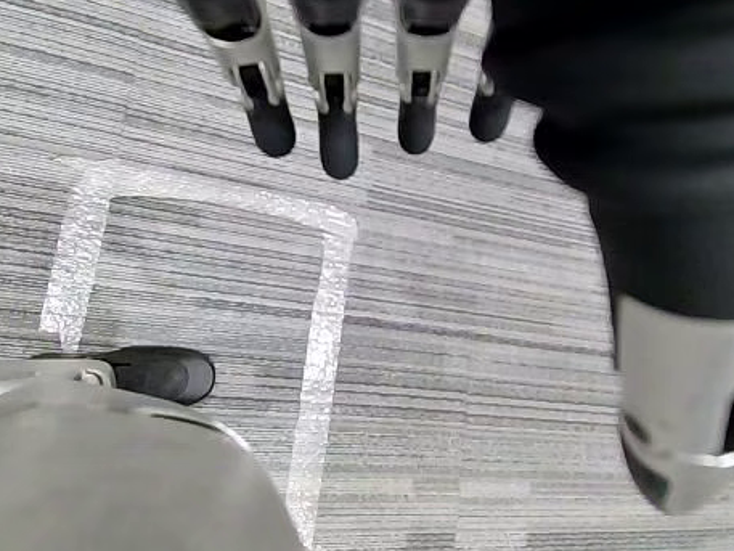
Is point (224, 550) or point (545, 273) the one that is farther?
point (545, 273)

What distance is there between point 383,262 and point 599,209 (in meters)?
0.558

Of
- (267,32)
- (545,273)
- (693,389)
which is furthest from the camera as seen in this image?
(545,273)

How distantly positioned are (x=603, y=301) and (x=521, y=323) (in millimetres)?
150

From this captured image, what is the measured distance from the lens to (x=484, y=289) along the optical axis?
0.661m

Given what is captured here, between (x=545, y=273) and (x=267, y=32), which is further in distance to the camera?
(x=545, y=273)

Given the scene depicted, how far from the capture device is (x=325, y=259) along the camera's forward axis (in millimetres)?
596

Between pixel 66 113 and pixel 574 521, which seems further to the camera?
pixel 574 521

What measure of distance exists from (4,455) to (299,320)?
1.275 ft

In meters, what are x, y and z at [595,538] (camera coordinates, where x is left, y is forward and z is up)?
(-0.327, 0.702, -0.374)

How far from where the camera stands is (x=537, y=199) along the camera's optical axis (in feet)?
2.279

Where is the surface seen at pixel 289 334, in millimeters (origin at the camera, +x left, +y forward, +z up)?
(89, 579, -69)

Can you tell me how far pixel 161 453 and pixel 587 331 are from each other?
636 millimetres

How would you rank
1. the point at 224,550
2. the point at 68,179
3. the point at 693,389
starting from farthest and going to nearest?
the point at 68,179, the point at 224,550, the point at 693,389

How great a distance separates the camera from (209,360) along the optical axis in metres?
0.549

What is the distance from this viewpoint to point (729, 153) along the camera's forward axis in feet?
0.156

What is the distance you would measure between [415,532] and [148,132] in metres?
0.571

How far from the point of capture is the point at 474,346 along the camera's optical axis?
0.652m

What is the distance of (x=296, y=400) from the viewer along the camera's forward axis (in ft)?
1.902

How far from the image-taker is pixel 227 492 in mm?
211

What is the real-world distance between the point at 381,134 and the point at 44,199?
38.5cm

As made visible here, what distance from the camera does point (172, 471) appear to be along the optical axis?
217 millimetres

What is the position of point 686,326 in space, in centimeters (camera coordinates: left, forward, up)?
(-4.1, 6.1, -0.7)
